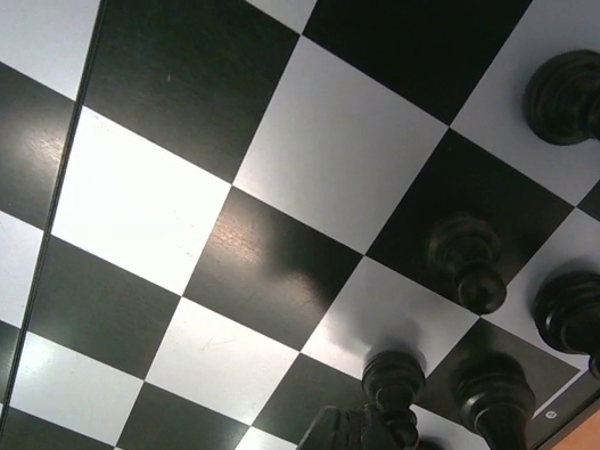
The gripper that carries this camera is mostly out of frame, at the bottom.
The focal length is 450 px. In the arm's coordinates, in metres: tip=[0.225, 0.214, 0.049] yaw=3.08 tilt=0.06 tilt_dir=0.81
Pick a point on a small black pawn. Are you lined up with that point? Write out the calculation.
Small black pawn: pixel (578, 101)
Spot straight below the gripper: (356, 371)
Error right in the image ≈ 0.034 m
Error up in the image ≈ 0.066 m
Image right, in the arm's axes = (cos(yaw), sin(yaw)) = (cos(3.08), sin(3.08)) = (-0.998, 0.062)
Image up, in the arm's axes = (-sin(yaw), cos(yaw)) = (-0.062, -0.998)
Move = error right × image right + error up × image up = 0.034 × (-0.998, 0.062) + 0.066 × (-0.062, -0.998) = (-0.038, -0.064) m
New position = tip + move = (0.225, 0.214) + (-0.038, -0.064) = (0.187, 0.150) m
Distance to move = √((-0.038)² + (-0.064)²) = 0.074 m
Lined up (within 0.02 m)? 0.074 ≥ 0.02, so no
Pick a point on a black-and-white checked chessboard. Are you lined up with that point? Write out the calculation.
Black-and-white checked chessboard: pixel (219, 177)
Spot straight below the gripper: (356, 371)
Error right in the image ≈ -0.028 m
Error up in the image ≈ 0.049 m
Image right, in the arm's axes = (cos(yaw), sin(yaw)) = (cos(3.08), sin(3.08)) = (-0.998, 0.062)
Image up, in the arm's axes = (-sin(yaw), cos(yaw)) = (-0.062, -0.998)
Move = error right × image right + error up × image up = -0.028 × (-0.998, 0.062) + 0.049 × (-0.062, -0.998) = (0.025, -0.051) m
New position = tip + move = (0.225, 0.214) + (0.025, -0.051) = (0.250, 0.163) m
Distance to move = √(0.025² + (-0.051)²) = 0.057 m
Lined up (within 0.02 m)? 0.057 ≥ 0.02, so no
